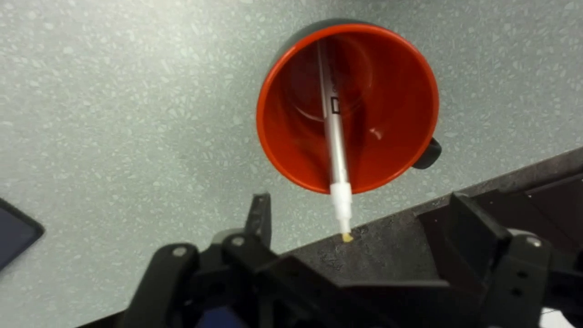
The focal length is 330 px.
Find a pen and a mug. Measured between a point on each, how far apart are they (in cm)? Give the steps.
Pen: at (335, 136), depth: about 18.5 cm
Mug: at (400, 113), depth: about 19.5 cm
Offset in the image plane: about 4.2 cm
Depth offset = 19.5 - 18.5 = 1.0 cm
Distance = sqrt(offset in the image plane^2 + depth offset^2) = sqrt(4.2^2 + 1.0^2) = 4.3 cm
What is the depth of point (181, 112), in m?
0.251
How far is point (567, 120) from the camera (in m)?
0.263
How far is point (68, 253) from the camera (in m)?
0.319
